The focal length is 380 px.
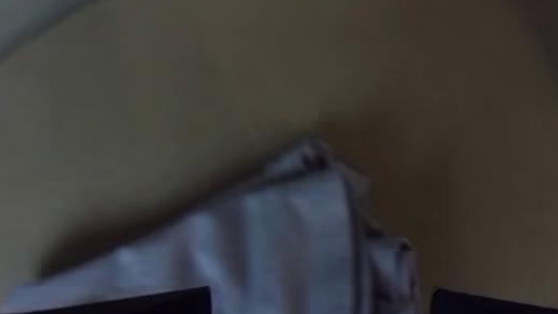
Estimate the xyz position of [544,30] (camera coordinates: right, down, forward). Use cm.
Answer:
(23.8, -12.7, 26.9)

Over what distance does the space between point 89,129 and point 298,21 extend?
0.636 feet

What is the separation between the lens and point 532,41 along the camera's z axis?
0.876 ft

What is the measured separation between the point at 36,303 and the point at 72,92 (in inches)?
7.24

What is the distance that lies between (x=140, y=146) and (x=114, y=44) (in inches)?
4.22

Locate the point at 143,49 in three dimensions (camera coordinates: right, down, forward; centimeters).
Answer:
(-11.9, -9.6, 30.3)

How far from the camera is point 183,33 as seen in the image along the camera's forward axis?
302 mm

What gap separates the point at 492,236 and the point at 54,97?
1.262 ft

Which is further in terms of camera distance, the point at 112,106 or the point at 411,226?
the point at 112,106

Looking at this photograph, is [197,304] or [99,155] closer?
[197,304]

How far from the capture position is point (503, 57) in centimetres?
26.6

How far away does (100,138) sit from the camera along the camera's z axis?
0.936ft

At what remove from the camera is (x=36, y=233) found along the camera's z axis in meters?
0.272

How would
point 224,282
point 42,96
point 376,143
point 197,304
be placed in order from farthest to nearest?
point 42,96
point 376,143
point 224,282
point 197,304

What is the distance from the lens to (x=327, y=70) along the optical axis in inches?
10.94

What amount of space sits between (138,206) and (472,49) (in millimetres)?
292

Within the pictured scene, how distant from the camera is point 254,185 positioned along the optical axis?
25.3 centimetres

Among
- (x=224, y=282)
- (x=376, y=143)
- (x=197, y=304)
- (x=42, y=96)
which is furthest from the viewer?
(x=42, y=96)

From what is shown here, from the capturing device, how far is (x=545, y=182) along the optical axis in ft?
0.780

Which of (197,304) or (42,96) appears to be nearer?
(197,304)

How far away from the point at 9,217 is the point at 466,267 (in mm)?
388

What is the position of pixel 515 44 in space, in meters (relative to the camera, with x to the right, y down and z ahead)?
(0.199, -0.104, 0.268)

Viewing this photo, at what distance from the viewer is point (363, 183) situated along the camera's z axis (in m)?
0.249
